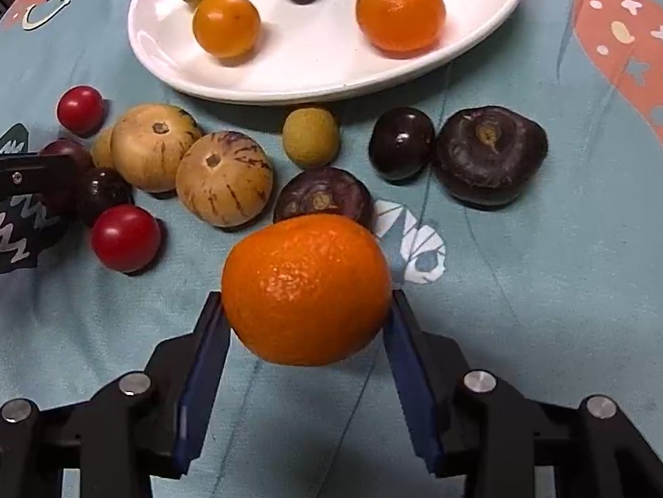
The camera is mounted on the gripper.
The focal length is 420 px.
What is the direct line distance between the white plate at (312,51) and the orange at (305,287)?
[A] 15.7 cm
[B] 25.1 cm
A
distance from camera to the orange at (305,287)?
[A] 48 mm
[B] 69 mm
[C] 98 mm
C
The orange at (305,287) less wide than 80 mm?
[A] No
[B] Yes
B
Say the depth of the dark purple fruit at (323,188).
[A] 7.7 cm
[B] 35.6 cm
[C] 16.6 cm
C
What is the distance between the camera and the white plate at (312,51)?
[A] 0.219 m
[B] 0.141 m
A
